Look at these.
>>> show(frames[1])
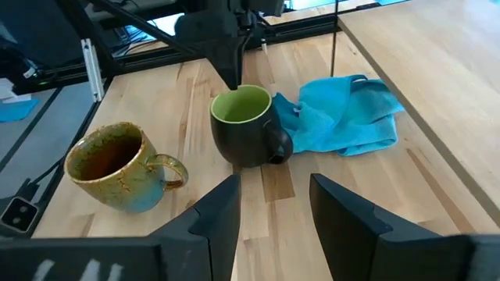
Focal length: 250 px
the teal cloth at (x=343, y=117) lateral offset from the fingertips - right by 5.3 inches
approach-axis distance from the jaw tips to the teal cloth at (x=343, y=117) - 12.3 inches
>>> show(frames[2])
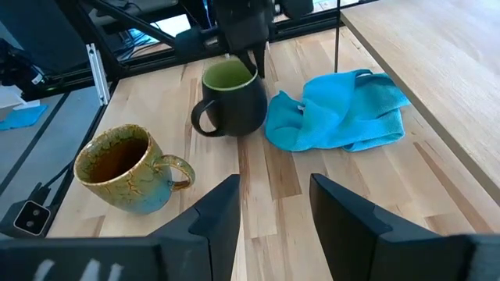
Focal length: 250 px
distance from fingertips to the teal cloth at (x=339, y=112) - 13.4 inches
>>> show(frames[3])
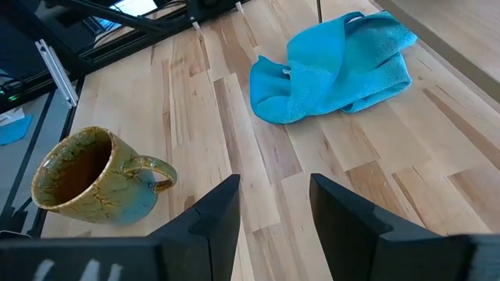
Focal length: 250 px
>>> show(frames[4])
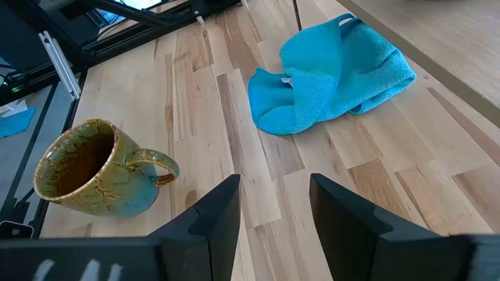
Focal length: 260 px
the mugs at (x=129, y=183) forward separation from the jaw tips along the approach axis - 6.0 inches
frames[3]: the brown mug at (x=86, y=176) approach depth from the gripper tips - 7.6 inches
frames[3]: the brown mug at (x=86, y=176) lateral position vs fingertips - left by 9.0 inches
